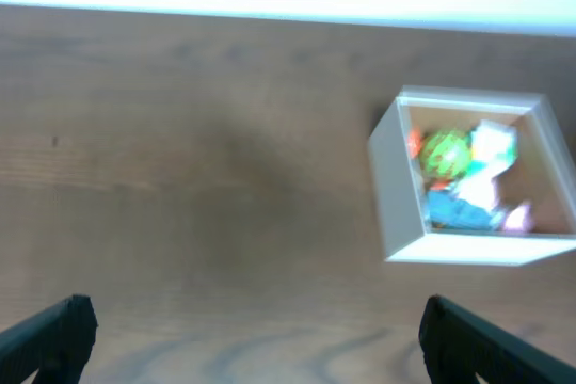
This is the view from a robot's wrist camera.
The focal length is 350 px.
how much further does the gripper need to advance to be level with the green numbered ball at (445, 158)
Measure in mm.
About 355 millimeters, forward only.
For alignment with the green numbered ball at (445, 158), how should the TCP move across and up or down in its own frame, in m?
In gripper coordinates, pointing the fingers straight at the green numbered ball at (445, 158) calls for a shift of 0.251 meters right and 0.086 meters down.
